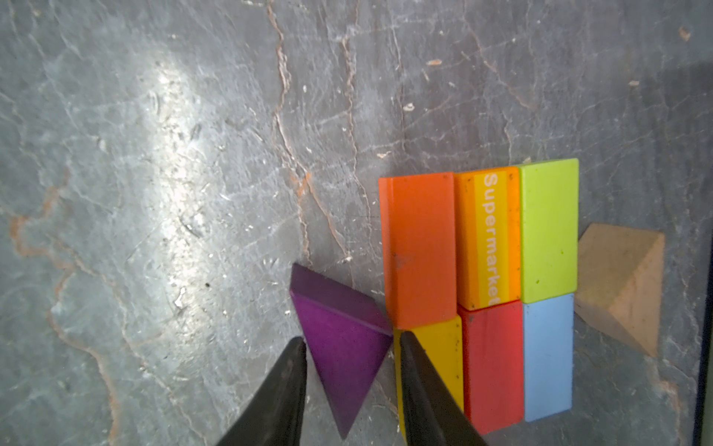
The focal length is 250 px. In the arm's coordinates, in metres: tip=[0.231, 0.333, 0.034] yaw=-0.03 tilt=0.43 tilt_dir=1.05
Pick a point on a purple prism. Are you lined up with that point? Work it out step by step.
Purple prism: pixel (339, 347)
Where the gripper would land: (352, 358)
Error right in the image ≈ -0.006 m
Error up in the image ≈ 0.009 m
Image right, in the arm's axes = (cos(yaw), sin(yaw)) = (cos(-0.03), sin(-0.03)) = (1.000, -0.030)
Image up, in the arm's axes = (-sin(yaw), cos(yaw)) = (0.030, 1.000)
Move = error right × image right + error up × image up = -0.006 × (1.000, -0.030) + 0.009 × (0.030, 1.000) = (-0.006, 0.009) m
New position = tip + move = (0.231, 0.333) + (-0.006, 0.009) = (0.225, 0.342) m
Distance to move = √((-0.006)² + 0.009²) = 0.011 m
Lined up (within 0.02 m)? 0.011 < 0.02, so yes
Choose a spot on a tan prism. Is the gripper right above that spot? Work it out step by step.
Tan prism: pixel (617, 286)
Where the gripper would land: (352, 358)
Error right in the image ≈ 0.118 m
Error up in the image ≈ 0.022 m
Image right, in the arm's axes = (cos(yaw), sin(yaw)) = (cos(-0.03), sin(-0.03)) = (1.000, -0.030)
Image up, in the arm's axes = (-sin(yaw), cos(yaw)) = (0.030, 1.000)
Move = error right × image right + error up × image up = 0.118 × (1.000, -0.030) + 0.022 × (0.030, 1.000) = (0.119, 0.018) m
New position = tip + move = (0.231, 0.333) + (0.119, 0.018) = (0.350, 0.351) m
Distance to move = √(0.119² + 0.018²) = 0.120 m
Lined up (within 0.02 m)? 0.120 ≥ 0.02, so no
